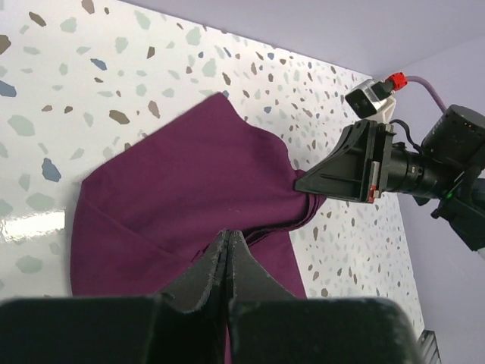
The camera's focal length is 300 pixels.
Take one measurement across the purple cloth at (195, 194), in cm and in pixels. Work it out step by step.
Real size: about 25.0 cm
Opposite edges: (80, 194), (315, 195)
Size in pixels = sqrt((315 - 80)^2 + (195 - 194)^2) = 235 px
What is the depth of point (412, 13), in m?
0.497
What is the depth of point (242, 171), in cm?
37.9
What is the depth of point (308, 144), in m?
0.535
